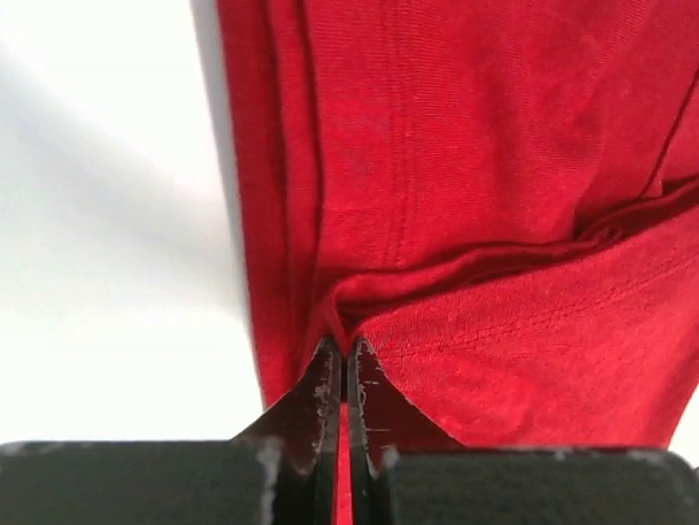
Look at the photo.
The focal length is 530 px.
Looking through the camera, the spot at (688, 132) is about 192 mm away.
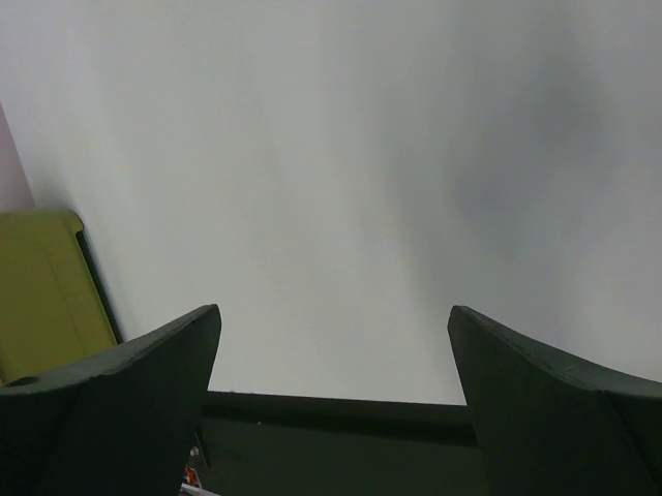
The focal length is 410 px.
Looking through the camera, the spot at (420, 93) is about 284 mm away.
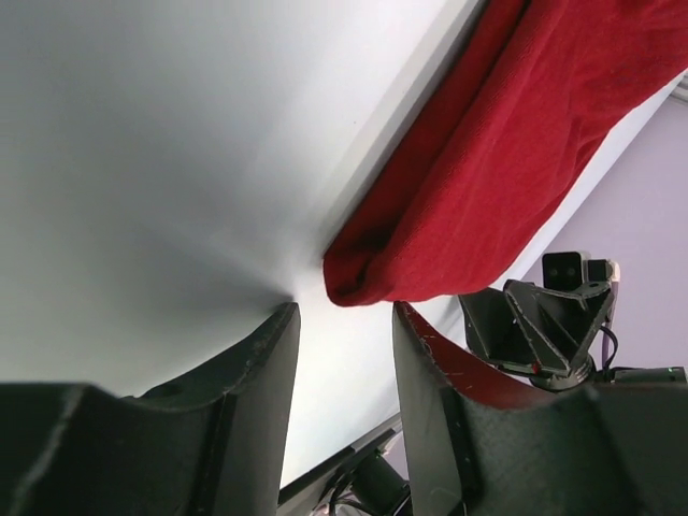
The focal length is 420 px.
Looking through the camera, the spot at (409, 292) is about 165 mm away.
